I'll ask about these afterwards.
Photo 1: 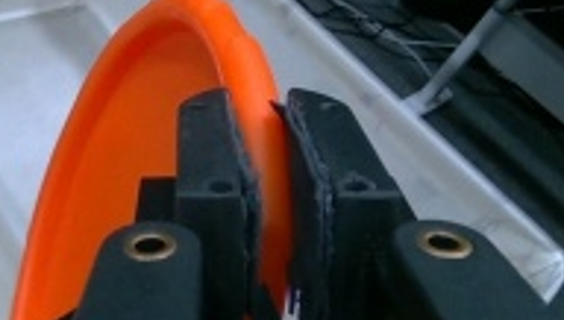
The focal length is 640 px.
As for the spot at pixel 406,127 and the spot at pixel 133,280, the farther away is the spot at pixel 406,127.
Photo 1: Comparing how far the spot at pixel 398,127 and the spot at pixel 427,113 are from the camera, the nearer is the spot at pixel 398,127.
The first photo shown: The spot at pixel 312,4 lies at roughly 2041 mm from the camera.
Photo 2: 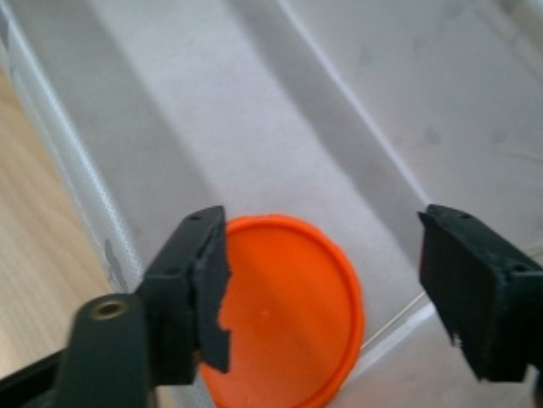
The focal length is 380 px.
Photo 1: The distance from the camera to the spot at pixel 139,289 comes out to 65 mm.
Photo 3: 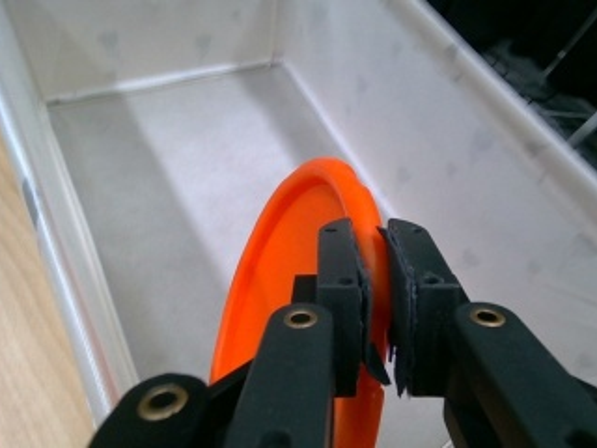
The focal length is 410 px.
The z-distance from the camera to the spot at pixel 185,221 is 376 mm.
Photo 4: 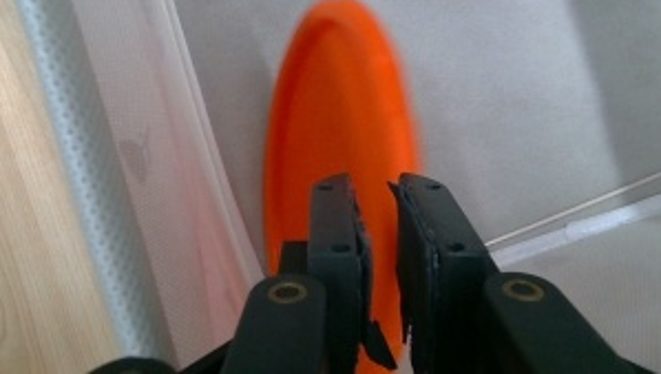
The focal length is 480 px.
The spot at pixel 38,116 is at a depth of 241 mm.
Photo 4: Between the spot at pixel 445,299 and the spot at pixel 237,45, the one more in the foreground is the spot at pixel 445,299.
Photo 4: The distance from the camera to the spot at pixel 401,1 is 256 mm.
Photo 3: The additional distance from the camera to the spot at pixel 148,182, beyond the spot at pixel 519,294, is 82 mm.
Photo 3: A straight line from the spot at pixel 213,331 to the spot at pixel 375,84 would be 263 mm long.
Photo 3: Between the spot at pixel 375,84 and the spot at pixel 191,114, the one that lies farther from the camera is the spot at pixel 191,114.
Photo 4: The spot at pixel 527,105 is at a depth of 268 mm.
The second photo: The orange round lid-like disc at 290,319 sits 293 mm from the camera.
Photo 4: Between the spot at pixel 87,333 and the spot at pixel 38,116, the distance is 115 mm.
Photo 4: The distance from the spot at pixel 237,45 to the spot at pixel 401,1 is 90 mm.
